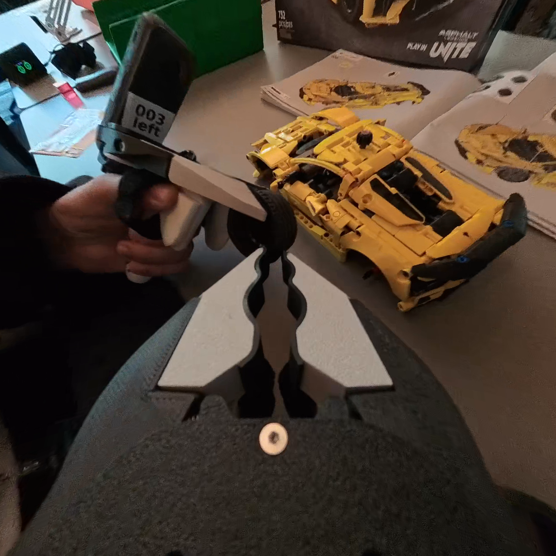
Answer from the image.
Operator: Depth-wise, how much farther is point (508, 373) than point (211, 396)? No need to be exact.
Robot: Around 11 cm
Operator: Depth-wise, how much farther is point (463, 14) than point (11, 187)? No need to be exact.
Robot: Around 12 cm
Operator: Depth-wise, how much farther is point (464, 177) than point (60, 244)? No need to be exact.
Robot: Around 4 cm
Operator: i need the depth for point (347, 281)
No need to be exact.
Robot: Around 22 cm
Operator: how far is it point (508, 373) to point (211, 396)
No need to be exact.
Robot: Around 22 cm
